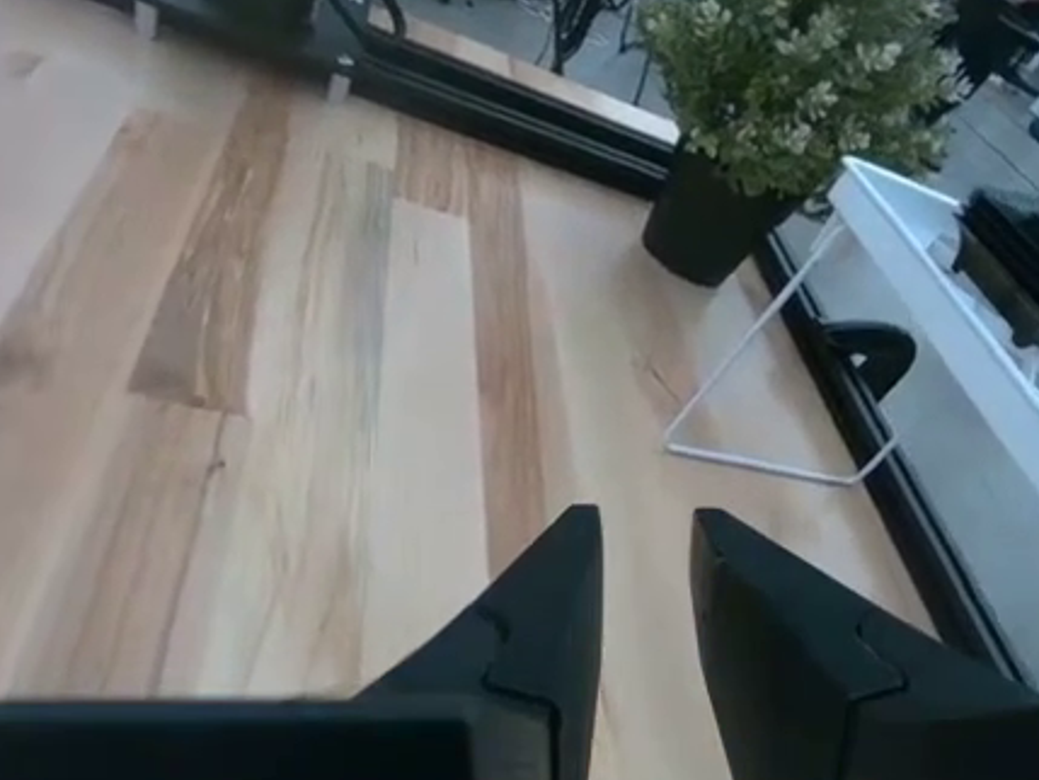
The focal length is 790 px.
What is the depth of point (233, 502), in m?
0.252
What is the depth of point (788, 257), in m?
0.553
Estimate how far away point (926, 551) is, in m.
0.381
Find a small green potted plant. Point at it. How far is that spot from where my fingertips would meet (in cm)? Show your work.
Where the fingertips would meet: pixel (640, 536), depth ~ 10.9 cm
Small green potted plant: pixel (805, 69), depth ~ 38.1 cm
Ahead = object depth - fingertip depth = 38.1 - 10.9 = 27.2 cm
Right of the fingertips ~ 10.7 cm
Down from the fingertips ~ -18.0 cm
Distance = sqrt(ahead**2 + right**2 + down**2) = sqrt(27.2**2 + 10.7**2 + (-18.0)**2) = 34.3 cm
